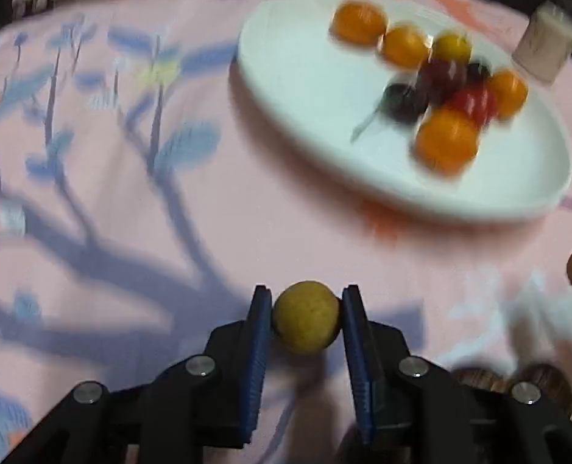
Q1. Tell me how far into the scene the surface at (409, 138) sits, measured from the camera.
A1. Its depth is about 22.8cm.

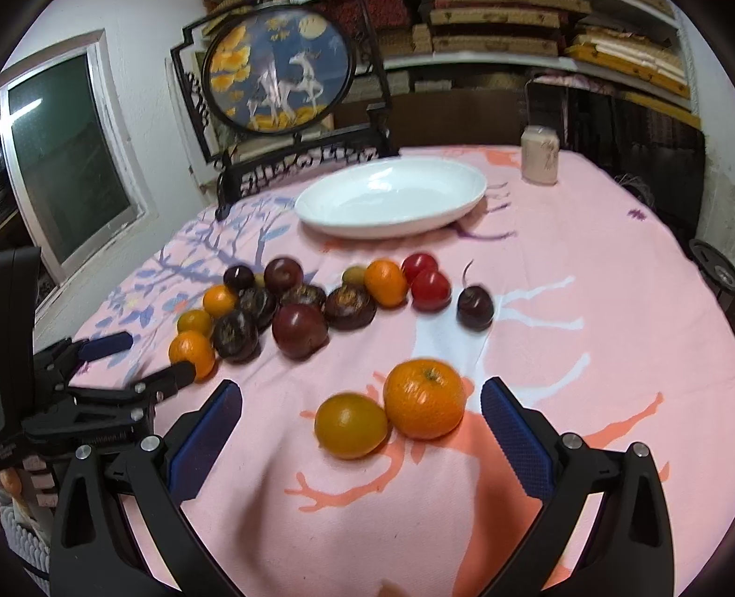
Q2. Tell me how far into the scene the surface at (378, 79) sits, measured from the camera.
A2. Its depth is about 44.7cm.

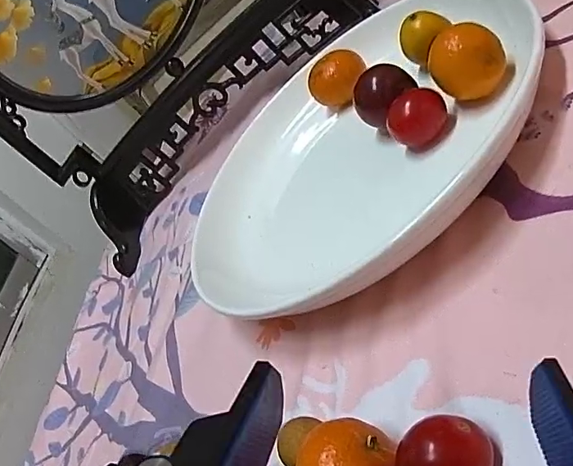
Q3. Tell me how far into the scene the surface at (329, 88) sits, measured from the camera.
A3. Its depth is about 35.0cm.

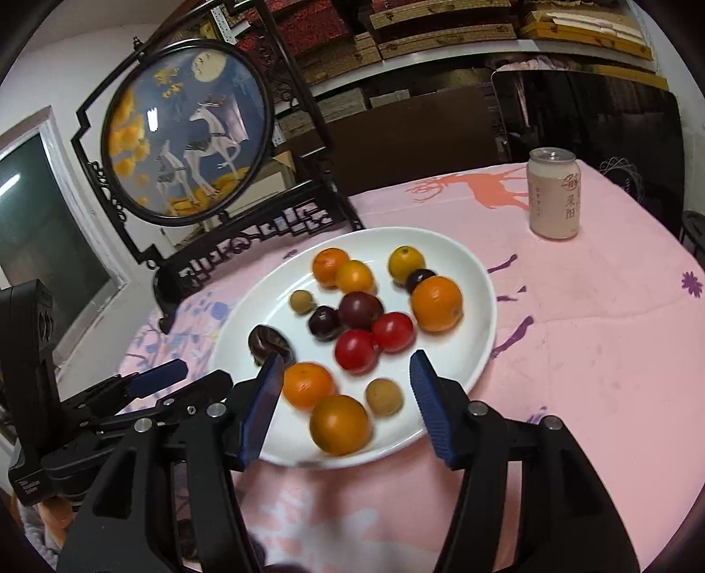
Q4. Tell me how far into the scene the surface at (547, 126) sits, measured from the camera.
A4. Its depth is about 62.0cm.

